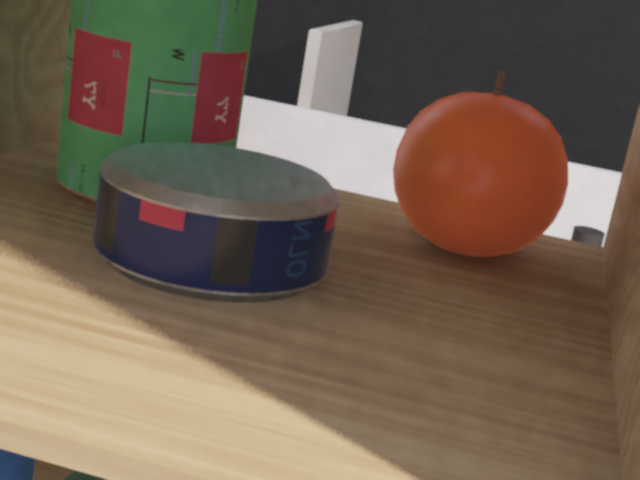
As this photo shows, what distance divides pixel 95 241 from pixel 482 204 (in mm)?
149

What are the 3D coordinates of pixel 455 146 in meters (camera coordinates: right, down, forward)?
(0.053, -0.037, 0.398)

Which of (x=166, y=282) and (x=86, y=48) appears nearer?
(x=166, y=282)

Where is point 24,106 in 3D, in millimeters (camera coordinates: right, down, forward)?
(-138, -62, 474)

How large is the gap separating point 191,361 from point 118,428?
0.046 metres

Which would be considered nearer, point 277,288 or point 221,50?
point 277,288

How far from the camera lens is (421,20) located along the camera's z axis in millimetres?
3221

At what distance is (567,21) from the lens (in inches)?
118.98

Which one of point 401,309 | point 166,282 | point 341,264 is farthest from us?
point 341,264

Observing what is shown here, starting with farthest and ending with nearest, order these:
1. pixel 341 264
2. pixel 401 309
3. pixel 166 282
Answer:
pixel 341 264 → pixel 401 309 → pixel 166 282

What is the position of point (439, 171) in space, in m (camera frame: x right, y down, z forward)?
(0.047, -0.027, 0.400)

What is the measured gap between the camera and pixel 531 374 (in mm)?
318

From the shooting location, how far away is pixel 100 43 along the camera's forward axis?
0.390m

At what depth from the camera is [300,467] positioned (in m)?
0.241

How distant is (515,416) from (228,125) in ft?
0.608

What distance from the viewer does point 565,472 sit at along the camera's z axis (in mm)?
260

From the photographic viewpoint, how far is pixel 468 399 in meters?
0.293

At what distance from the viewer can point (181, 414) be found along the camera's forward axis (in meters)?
0.256

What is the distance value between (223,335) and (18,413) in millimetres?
79

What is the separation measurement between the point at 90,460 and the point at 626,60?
295.0cm

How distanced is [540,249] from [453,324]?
12.5 cm

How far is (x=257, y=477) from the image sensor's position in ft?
0.766

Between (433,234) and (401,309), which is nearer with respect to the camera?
(401,309)
